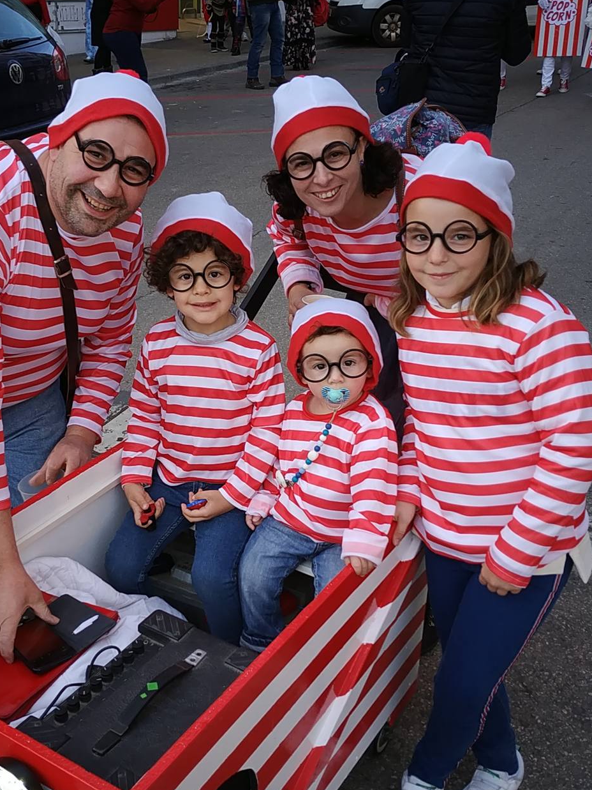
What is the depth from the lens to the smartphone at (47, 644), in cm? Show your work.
Opposite edges: (22, 618), (74, 655)
Real size across the line of sight ≈ 15.6 cm
Size in the image = √((74 − 22)² + (655 − 618)²) = 64 px
Focal length ≈ 920 px
Distance from the camera = focal length × real size ÷ size in the image = 920 × 15.6 ÷ 64 = 224.2 cm
